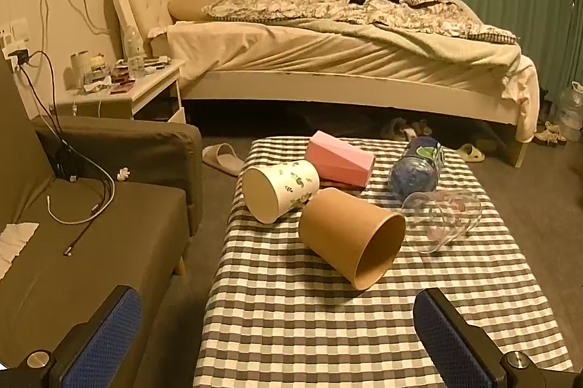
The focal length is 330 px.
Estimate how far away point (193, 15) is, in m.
1.524
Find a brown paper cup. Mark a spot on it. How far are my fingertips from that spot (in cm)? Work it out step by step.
Where the fingertips would meet: pixel (276, 282), depth ≈ 13.1 cm
Brown paper cup: pixel (356, 236), depth ≈ 30.3 cm
Ahead = object depth − fingertip depth = 30.3 − 13.1 = 17.2 cm
Right of the fingertips ≈ 7.5 cm
Down from the fingertips ≈ 0.3 cm
Straight-line distance = √(ahead² + right² + down²) = √(17.2² + 7.5² + 0.3²) = 18.8 cm
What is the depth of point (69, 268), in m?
0.614
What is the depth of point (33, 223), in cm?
71.1
